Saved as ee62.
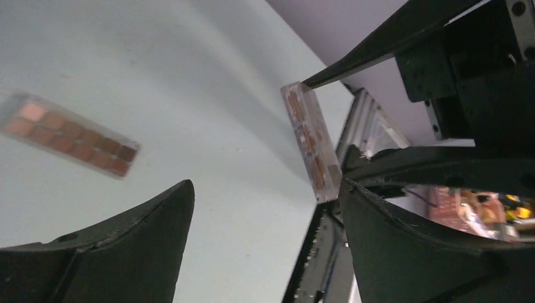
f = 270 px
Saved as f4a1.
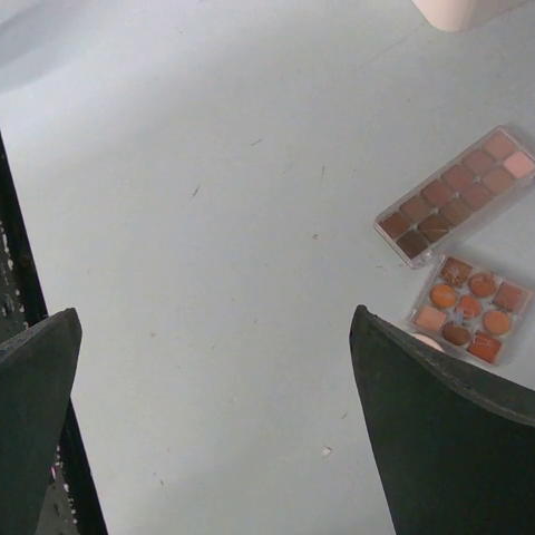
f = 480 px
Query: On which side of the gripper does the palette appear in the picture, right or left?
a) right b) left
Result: a) right
